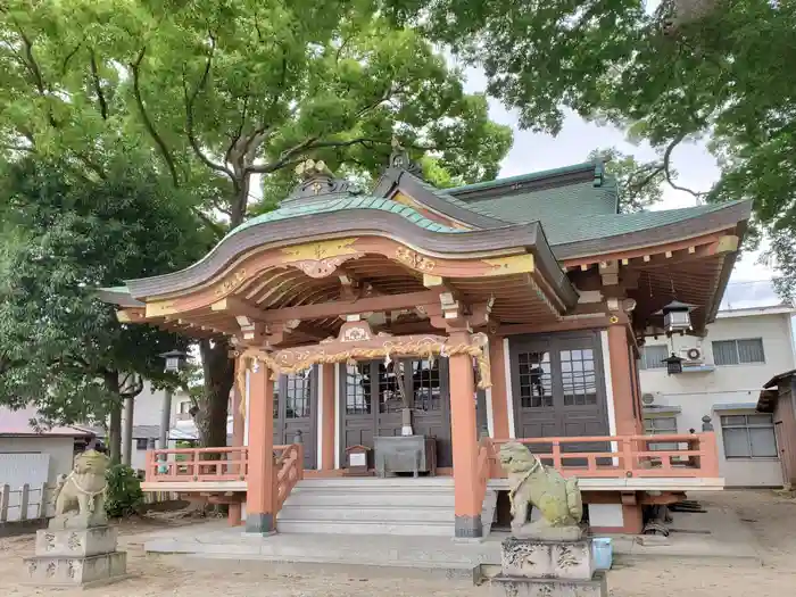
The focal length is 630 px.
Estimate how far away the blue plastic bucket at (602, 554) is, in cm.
687.9
